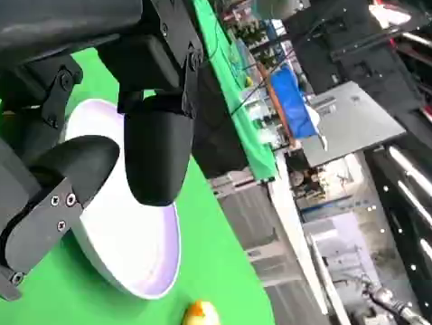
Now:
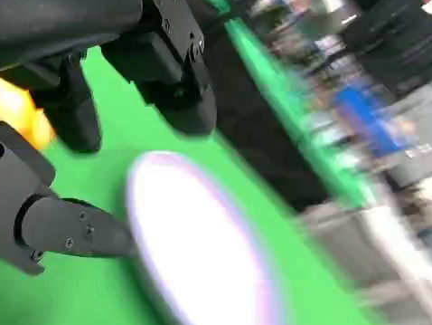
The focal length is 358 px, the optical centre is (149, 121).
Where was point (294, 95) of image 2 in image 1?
[237, 68]
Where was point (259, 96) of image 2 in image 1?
[207, 62]
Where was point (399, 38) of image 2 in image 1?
[341, 33]
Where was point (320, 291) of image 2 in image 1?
[222, 243]
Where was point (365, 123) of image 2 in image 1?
[289, 106]
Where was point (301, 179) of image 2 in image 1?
[227, 146]
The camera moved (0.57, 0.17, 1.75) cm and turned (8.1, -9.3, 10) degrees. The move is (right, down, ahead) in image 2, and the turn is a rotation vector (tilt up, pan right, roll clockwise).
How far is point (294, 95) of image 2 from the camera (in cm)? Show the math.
Same point in image 1: (237, 68)
Lens distortion: small
Without the rotation = (237, 68) rotated by (-8.1, 9.3, -10) degrees = (293, 97)
Shift in y = 97 − 95 = 2 px, too small to triangulate
Depth ≈ 116.7 cm
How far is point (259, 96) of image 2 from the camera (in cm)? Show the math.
Same point in image 1: (207, 62)
Lens distortion: small
Without the rotation = (207, 62) rotated by (-8.1, 9.3, -10) degrees = (260, 97)
Shift in x = 260 − 259 = 1 px, too small to triangulate
Depth ≈ 96.5 cm
